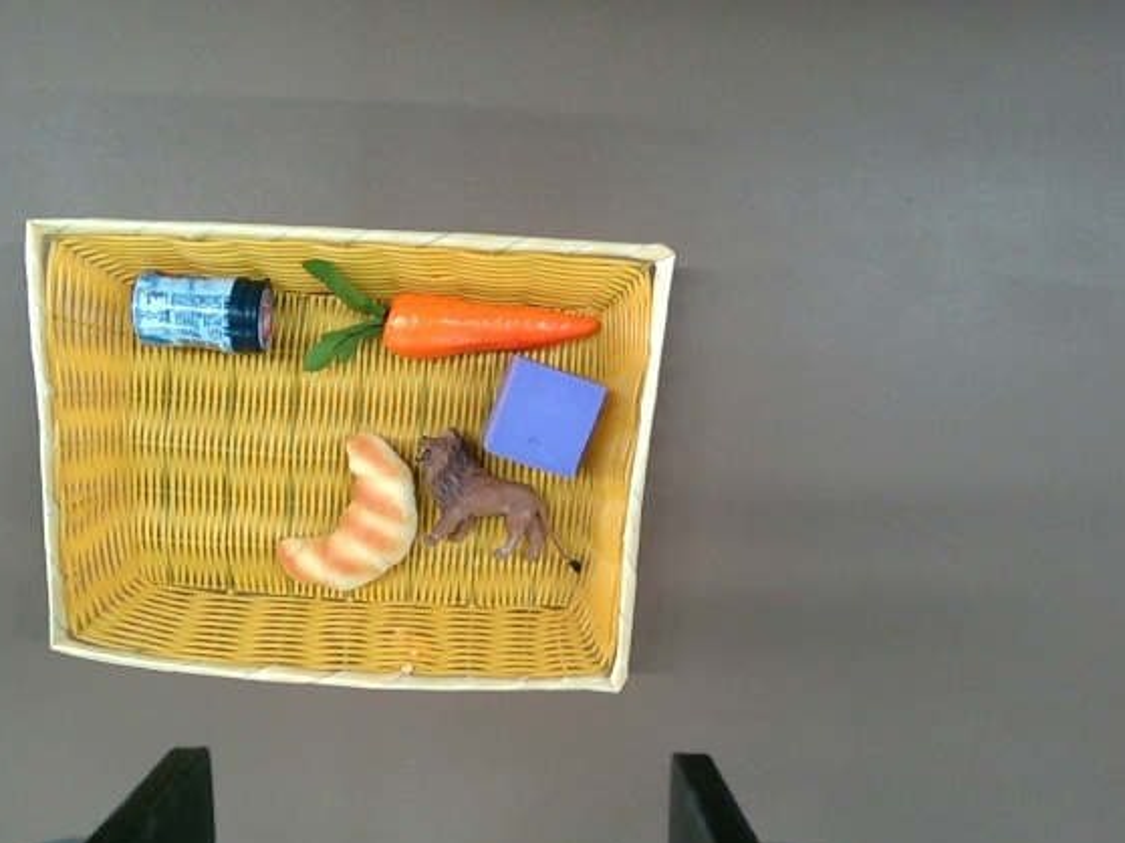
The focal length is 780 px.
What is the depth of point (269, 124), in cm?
51.4
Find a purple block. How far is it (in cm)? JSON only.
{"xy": [543, 418], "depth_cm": 49.0}
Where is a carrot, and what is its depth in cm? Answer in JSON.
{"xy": [422, 327], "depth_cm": 50.5}
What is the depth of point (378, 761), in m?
0.60
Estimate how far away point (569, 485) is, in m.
0.55
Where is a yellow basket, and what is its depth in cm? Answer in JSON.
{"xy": [188, 458], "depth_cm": 55.4}
